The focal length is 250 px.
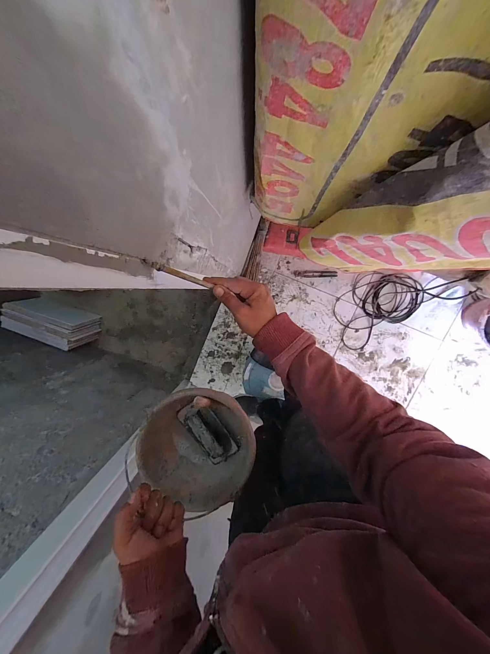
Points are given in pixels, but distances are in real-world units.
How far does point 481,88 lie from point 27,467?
118.1 centimetres

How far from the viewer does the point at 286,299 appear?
140.1 centimetres

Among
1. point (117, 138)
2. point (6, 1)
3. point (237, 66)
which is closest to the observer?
point (6, 1)

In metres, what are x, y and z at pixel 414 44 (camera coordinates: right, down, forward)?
(0.166, -0.275, 0.245)

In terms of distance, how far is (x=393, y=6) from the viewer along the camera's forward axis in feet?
0.712

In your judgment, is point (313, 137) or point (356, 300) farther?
point (356, 300)

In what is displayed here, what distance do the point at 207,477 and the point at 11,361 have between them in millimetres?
1151

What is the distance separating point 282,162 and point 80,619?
0.931 m

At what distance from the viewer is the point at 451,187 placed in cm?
33.6

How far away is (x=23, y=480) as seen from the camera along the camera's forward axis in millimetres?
684

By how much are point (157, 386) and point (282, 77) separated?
1.396 m

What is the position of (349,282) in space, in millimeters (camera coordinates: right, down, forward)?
(562, -238, 1356)

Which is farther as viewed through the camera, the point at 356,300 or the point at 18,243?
the point at 356,300

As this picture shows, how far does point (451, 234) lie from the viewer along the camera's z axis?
411mm

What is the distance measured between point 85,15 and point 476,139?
382mm

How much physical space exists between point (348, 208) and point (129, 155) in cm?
43.2

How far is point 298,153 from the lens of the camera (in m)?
0.422

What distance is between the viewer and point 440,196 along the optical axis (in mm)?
355

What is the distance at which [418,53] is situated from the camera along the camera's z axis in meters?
0.252

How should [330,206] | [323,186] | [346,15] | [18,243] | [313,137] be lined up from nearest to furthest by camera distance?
[18,243] < [346,15] < [313,137] < [323,186] < [330,206]

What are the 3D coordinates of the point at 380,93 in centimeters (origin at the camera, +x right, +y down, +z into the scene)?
(15.9, -27.3, 29.5)

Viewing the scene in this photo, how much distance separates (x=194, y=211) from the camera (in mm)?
400

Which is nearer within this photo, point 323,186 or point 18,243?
point 18,243
